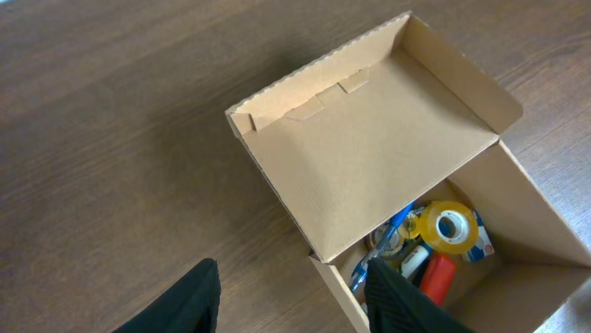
Prompt: How much distance separates the camera from point (201,37)?
A: 14.6 in
B: 26.7 in
Response: A

Prompt: Point (202,132) — depth?
A: 49.4 in
B: 13.6 in
C: 25.9 in
Response: B

Prompt: What's the depth to the tape roll at pixel (450,227)?
A: 2.0 in
B: 6.9 in
C: 12.6 in
D: 3.7 in
Response: C

Prompt: Please report the distance between the lens and point (347,92).
A: 11.3 in
B: 6.5 in
Response: A

Prompt: 5.5 in — is the box at pixel (369,157) closer than that to the camera?
A: Yes
B: No
Response: B

Prompt: Give me the depth of point (52,140).
A: 12.9 in
B: 8.0 in
C: 21.0 in
D: 34.2 in
Response: A

Prompt: What's the camera's distance to point (122,75)?
A: 21.7 in
B: 5.7 in
C: 8.9 in
D: 13.9 in
Response: D

